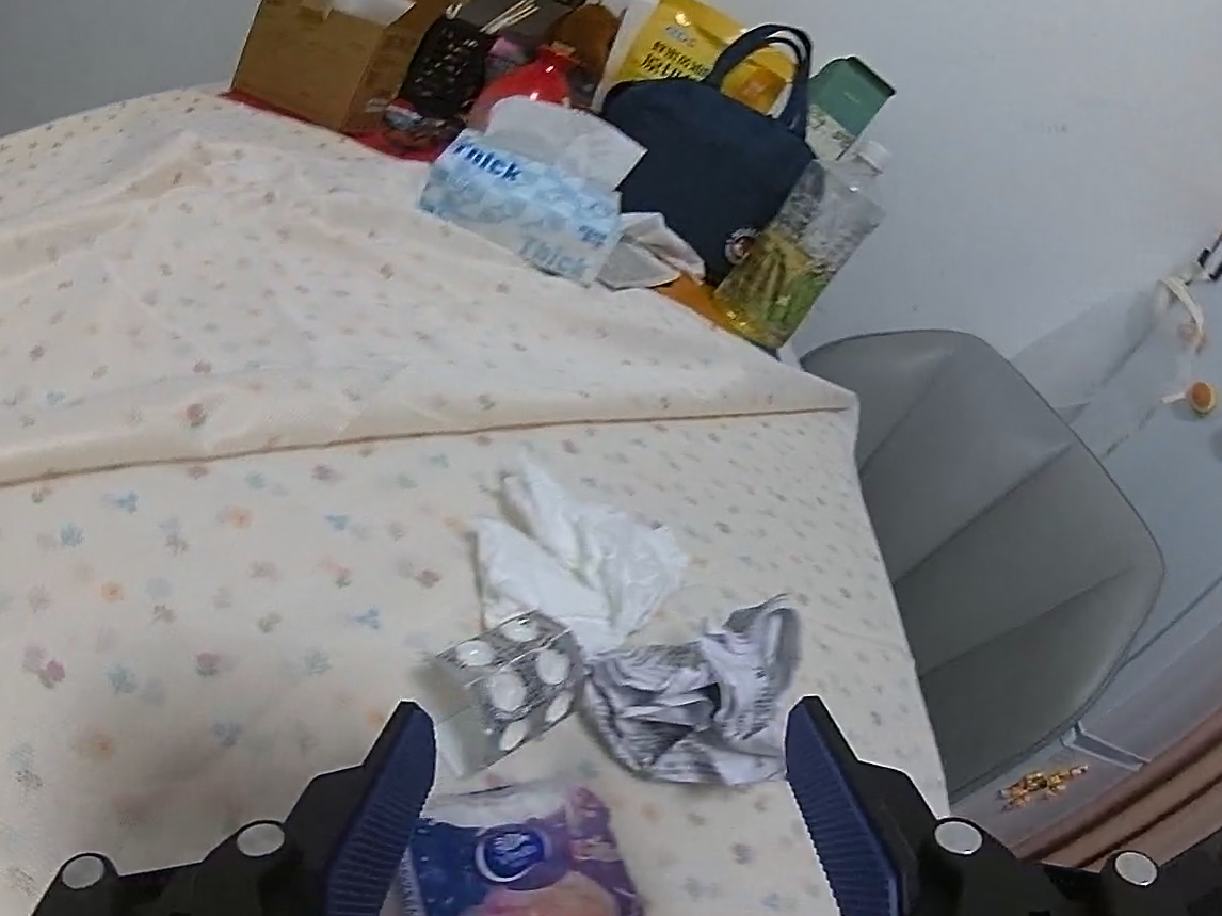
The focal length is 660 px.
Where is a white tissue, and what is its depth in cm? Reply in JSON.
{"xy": [585, 565], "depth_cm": 23.7}
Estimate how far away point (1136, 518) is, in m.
0.502
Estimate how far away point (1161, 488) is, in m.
0.810
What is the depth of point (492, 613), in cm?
21.2
